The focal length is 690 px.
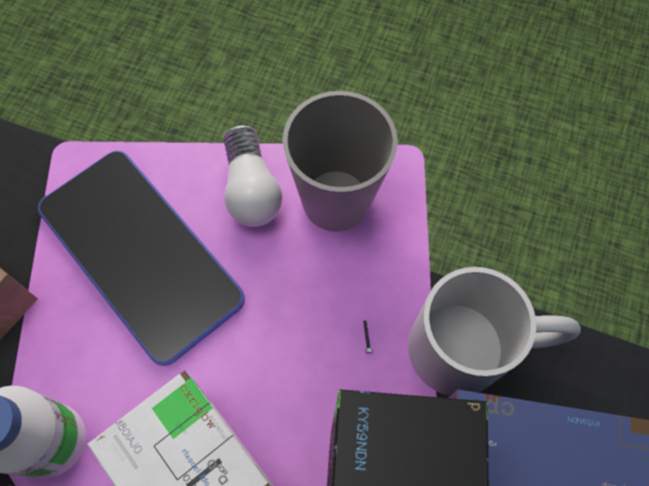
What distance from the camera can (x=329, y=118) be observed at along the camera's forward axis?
46.6 cm

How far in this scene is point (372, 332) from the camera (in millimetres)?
481

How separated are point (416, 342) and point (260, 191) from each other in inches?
5.77

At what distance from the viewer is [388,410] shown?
0.292 m

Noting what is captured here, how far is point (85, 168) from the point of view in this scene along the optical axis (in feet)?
1.721

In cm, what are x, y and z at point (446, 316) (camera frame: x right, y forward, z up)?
(8.5, 48.1, -5.1)

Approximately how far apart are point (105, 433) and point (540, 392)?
280 mm

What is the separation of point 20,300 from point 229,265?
0.143 m

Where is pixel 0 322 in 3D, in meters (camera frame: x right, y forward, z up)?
(-0.218, 0.463, -0.054)

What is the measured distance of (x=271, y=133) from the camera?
1237 millimetres

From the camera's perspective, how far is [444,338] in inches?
18.73

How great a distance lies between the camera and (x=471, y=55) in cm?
130.4

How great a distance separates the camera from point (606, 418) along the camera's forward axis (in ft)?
1.267

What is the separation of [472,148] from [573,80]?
24.7 centimetres

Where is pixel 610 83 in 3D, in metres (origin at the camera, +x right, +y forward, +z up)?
(0.528, 1.284, 0.294)

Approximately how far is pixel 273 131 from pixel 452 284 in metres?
0.851

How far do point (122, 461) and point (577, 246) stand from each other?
3.137ft

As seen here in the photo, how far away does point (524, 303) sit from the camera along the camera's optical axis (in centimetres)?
41.4
